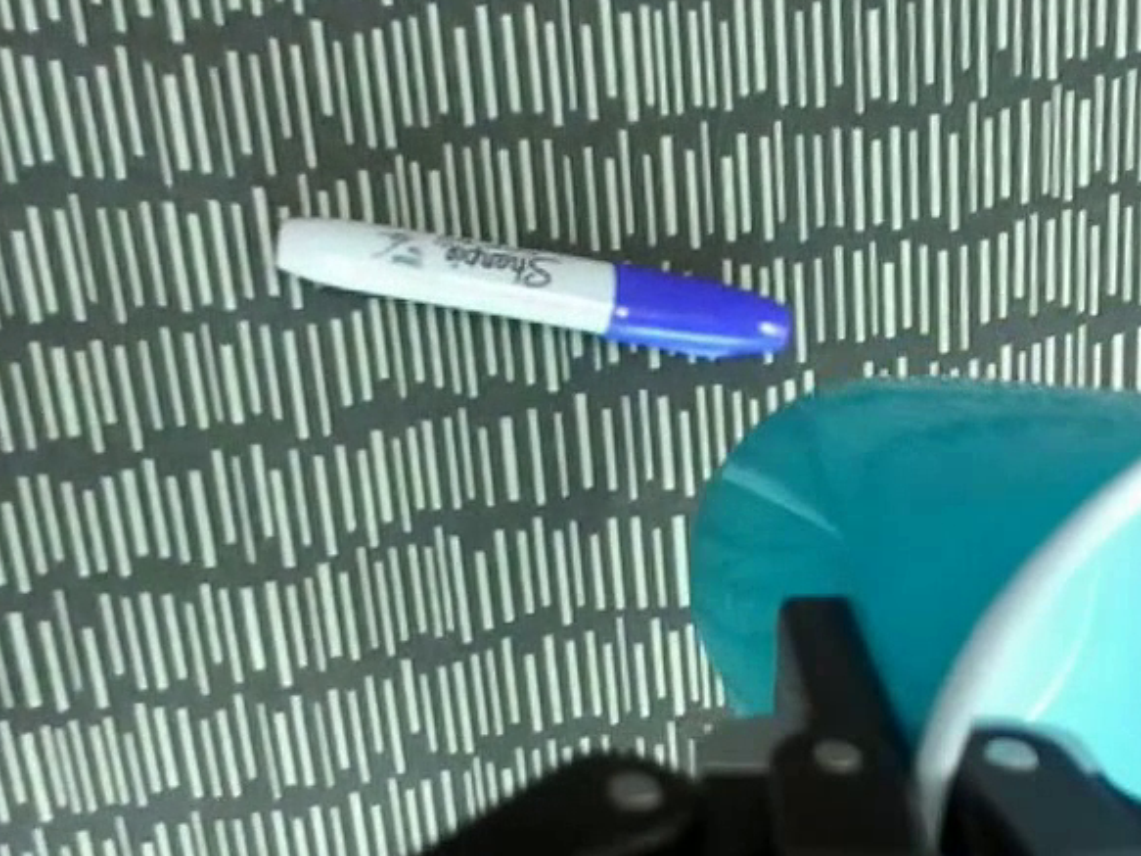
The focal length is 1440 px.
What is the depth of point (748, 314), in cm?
38.4
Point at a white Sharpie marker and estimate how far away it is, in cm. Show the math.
Pixel: (648, 308)
Edges: (279, 237), (788, 335)
Size in the image = sqrt((788 - 279)^2 + (335 - 237)^2) = 518 px
Physical size: about 13.6 cm
Distance from the camera = focal length * physical size / size in the image = 1440 * 13.6 / 518 = 37.8 cm
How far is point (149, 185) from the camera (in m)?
0.35
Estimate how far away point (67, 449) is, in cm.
36.7
